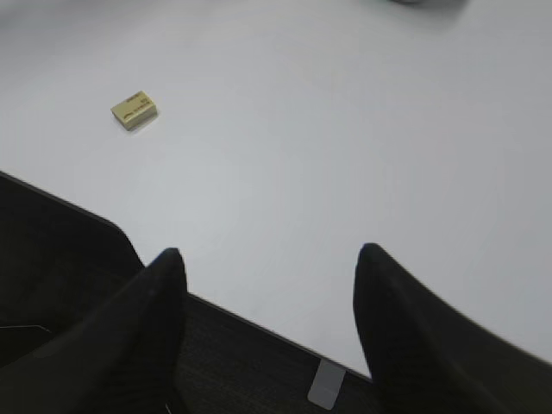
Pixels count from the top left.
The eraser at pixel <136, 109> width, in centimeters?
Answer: To grasp the eraser at pixel <136, 109>, the gripper must open about 3.2 centimeters.
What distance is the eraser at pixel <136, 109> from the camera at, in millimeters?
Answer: The camera sees the eraser at pixel <136, 109> at a depth of 366 millimeters.
